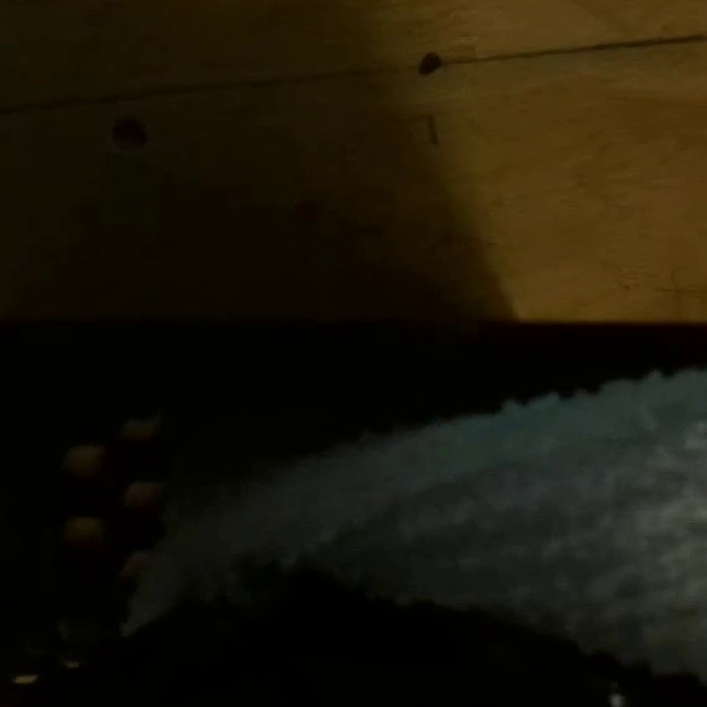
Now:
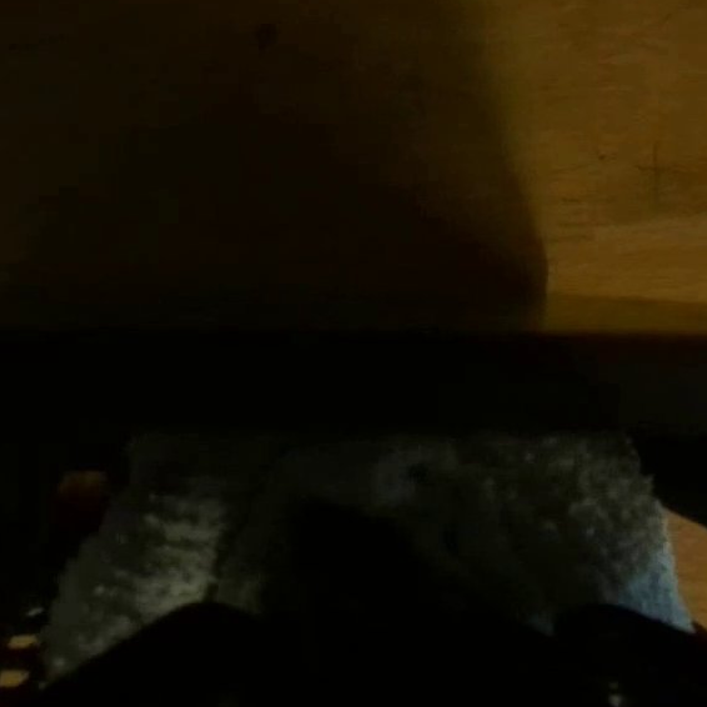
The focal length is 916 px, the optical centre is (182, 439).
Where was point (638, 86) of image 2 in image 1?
[649, 221]
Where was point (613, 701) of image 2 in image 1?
on the gripper
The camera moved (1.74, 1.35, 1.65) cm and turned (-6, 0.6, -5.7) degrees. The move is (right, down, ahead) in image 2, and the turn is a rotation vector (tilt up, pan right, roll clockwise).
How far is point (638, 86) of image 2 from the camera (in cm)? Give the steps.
Match in image 1: (649, 221)
Lens distortion: small
Corrected for the turn = (649, 221) rotated by (6, -0.6, 5.7) degrees = (675, 167)
Disparity in y = 167 − 86 = 81 px
Pixels from centre = 167 − 439 = -272 px
Depth = (focal length × move down − pixels from centre × move ahead) ÷ disparity = (916 × 1.35 − (-272) × 1.65) ÷ 81 = (1236.6 − (-448.8)) ÷ 81 = 1685.4 ÷ 81 = 20.8 cm
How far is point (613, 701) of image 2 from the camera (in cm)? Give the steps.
Match in image 1: it moves with the camera, so can't triangulate
Depth ≈ 10.1 cm
